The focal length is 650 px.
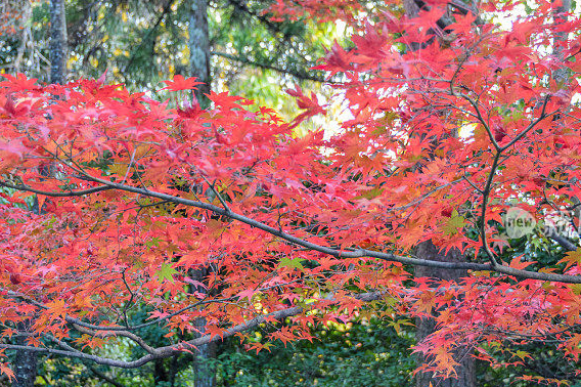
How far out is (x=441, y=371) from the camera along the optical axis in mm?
4139

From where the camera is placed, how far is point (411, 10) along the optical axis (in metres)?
5.09

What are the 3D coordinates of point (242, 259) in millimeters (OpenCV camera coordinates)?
(-267, 373, 3658)

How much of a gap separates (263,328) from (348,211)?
15.5ft

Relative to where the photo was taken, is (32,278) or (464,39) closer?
(464,39)

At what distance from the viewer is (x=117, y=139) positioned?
207 cm

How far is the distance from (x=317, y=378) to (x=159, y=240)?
181 inches

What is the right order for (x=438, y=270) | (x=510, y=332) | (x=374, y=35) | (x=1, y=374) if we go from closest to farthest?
(x=374, y=35), (x=510, y=332), (x=438, y=270), (x=1, y=374)

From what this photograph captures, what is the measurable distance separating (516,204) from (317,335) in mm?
4768

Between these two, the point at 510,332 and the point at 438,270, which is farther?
the point at 438,270

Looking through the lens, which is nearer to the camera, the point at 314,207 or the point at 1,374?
the point at 314,207

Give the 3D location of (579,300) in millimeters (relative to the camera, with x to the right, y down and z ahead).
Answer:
(1272, 470, 2776)

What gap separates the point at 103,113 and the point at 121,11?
6.67 m

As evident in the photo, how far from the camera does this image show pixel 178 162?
6.75 ft

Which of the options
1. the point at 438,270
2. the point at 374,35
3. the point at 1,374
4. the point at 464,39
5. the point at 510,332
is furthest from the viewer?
the point at 1,374

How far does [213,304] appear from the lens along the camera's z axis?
3.73 meters

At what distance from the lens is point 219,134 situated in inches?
86.2

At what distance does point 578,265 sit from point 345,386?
3.45 m

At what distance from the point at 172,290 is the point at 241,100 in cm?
180

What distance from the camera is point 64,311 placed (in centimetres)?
335

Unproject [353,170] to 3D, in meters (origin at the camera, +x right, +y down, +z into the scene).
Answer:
(0.27, -0.10, 2.81)

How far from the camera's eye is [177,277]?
393 centimetres

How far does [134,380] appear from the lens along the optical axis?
8420mm
